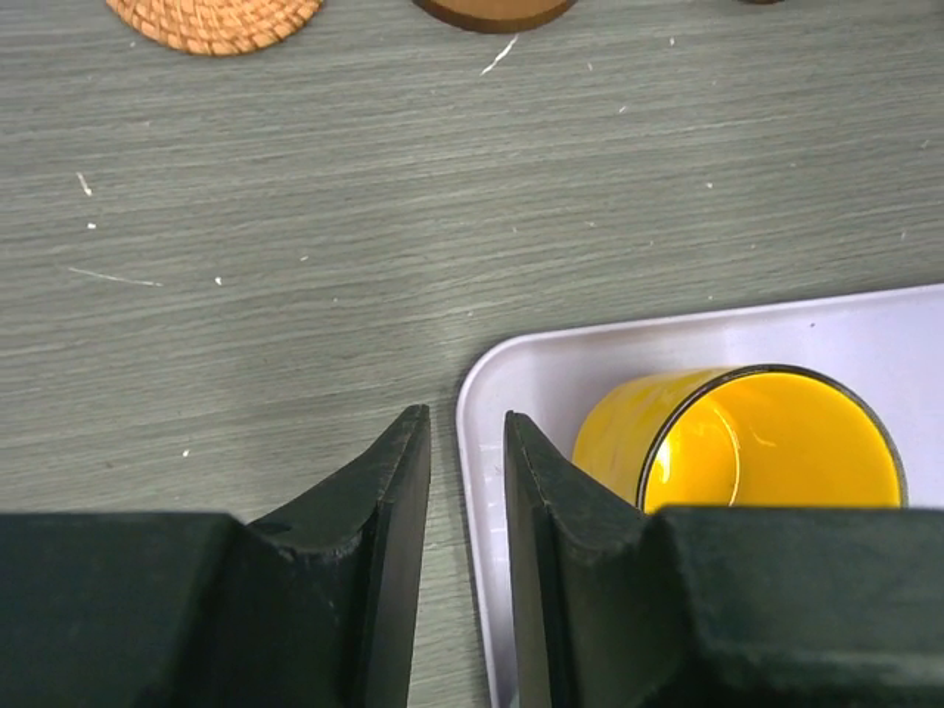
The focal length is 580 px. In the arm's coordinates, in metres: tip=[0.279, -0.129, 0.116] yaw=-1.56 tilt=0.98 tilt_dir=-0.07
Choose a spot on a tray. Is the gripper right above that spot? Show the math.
Tray: at (876, 342)
Where the gripper would land: (436, 417)
Gap right in the picture ≈ 0.209 m
Gap up in the picture ≈ 0.037 m
Picture right, in the arm's axes = (cos(yaw), sin(yaw)) = (cos(-1.56), sin(-1.56)) = (0.011, -1.000)
Picture up, in the arm's axes = (-sin(yaw), cos(yaw)) = (1.000, 0.011)
Move = gap right × picture right + gap up × picture up = 0.209 × (0.011, -1.000) + 0.037 × (1.000, 0.011) = (0.039, -0.209) m
New position = tip + move = (0.279, -0.129) + (0.039, -0.209) = (0.318, -0.338) m
Length of the move = √(0.039² + (-0.209)²) = 0.213 m
Lined up (within 0.02 m)? 0.213 ≥ 0.02, so no
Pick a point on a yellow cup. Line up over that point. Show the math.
Yellow cup: at (769, 434)
Where the gripper would land: (436, 417)
Gap right in the picture ≈ 0.129 m
Gap up in the picture ≈ -0.005 m
Picture right, in the arm's axes = (cos(yaw), sin(yaw)) = (cos(-1.56), sin(-1.56)) = (0.011, -1.000)
Picture up, in the arm's axes = (-sin(yaw), cos(yaw)) = (1.000, 0.011)
Move = gap right × picture right + gap up × picture up = 0.129 × (0.011, -1.000) + (-0.005) × (1.000, 0.011) = (-0.004, -0.129) m
New position = tip + move = (0.279, -0.129) + (-0.004, -0.129) = (0.275, -0.258) m
Length of the move = √((-0.004)² + (-0.129)²) = 0.129 m
Lined up to begin with (within 0.02 m)? 0.129 ≥ 0.02, so no
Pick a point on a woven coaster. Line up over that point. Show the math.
Woven coaster: at (217, 28)
Where the gripper would land: (436, 417)
Gap right in the picture ≈ -0.095 m
Gap up in the picture ≈ 0.161 m
Picture right, in the arm's axes = (cos(yaw), sin(yaw)) = (cos(-1.56), sin(-1.56)) = (0.011, -1.000)
Picture up, in the arm's axes = (-sin(yaw), cos(yaw)) = (1.000, 0.011)
Move = gap right × picture right + gap up × picture up = -0.095 × (0.011, -1.000) + 0.161 × (1.000, 0.011) = (0.160, 0.097) m
New position = tip + move = (0.279, -0.129) + (0.160, 0.097) = (0.439, -0.032) m
Length of the move = √(0.160² + 0.097²) = 0.187 m
Lined up to begin with (within 0.02 m)? 0.187 ≥ 0.02, so no
